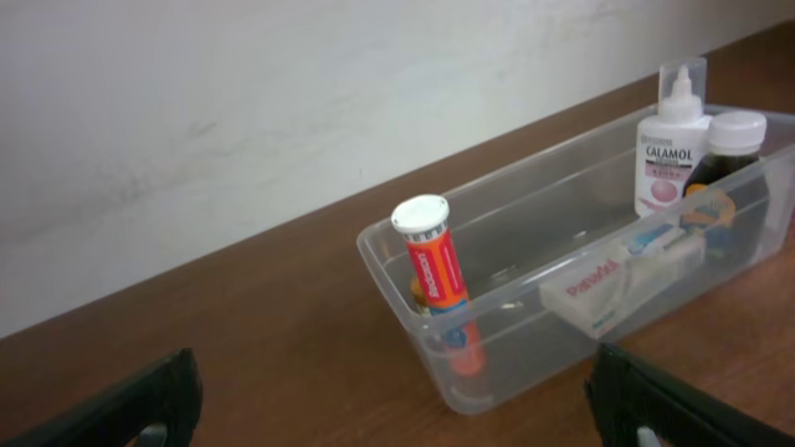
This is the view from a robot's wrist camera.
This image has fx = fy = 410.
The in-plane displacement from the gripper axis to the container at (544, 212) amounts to 5.2 inches to the right and 3.1 inches down.
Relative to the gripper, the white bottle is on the right.
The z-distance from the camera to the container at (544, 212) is 14.3 inches.
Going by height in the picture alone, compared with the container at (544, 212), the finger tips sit lower.
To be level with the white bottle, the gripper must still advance 10.0 inches.
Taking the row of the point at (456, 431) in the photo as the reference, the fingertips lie above it.
